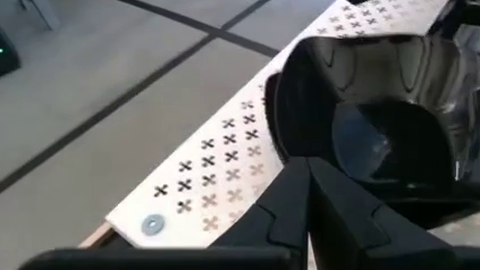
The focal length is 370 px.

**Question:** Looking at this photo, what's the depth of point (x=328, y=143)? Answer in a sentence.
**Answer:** In camera coordinates, point (x=328, y=143) has a depth of 143 mm.

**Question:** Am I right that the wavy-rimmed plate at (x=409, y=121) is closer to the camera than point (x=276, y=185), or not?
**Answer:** No.

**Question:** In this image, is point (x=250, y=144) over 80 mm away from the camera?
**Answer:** Yes.

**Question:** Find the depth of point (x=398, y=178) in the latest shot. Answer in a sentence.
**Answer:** The range from the camera to point (x=398, y=178) in the latest shot is 126 mm.

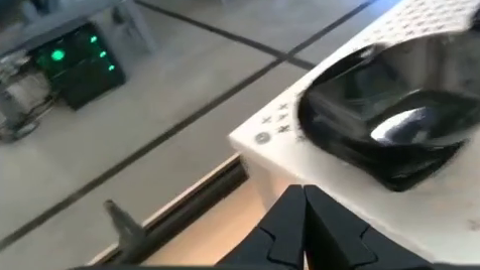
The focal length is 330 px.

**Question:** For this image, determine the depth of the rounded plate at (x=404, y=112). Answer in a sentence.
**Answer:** The depth of the rounded plate at (x=404, y=112) is 142 mm.

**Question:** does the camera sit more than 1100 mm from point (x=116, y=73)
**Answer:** Yes.

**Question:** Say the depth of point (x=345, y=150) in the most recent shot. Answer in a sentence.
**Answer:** The camera depth at point (x=345, y=150) in the most recent shot is 146 mm.

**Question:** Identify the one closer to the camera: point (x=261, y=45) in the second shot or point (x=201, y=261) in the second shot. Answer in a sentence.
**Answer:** In the depth comparison of point (x=261, y=45) in the second shot and point (x=201, y=261) in the second shot, the closer one is point (x=201, y=261) in the second shot.

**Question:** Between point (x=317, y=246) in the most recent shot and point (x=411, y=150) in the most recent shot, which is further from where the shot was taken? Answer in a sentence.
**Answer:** Comparing point (x=411, y=150) in the most recent shot with point (x=317, y=246) in the most recent shot, the object at greater depth is point (x=411, y=150) in the most recent shot.

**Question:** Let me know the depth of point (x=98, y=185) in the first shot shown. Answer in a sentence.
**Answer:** Looking through the camera, point (x=98, y=185) in the first shot shown is about 1514 mm away.

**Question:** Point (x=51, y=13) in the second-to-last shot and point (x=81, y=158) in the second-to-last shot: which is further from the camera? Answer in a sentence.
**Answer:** For point (x=51, y=13) in the second-to-last shot versus point (x=81, y=158) in the second-to-last shot, the deeper object is point (x=51, y=13) in the second-to-last shot.

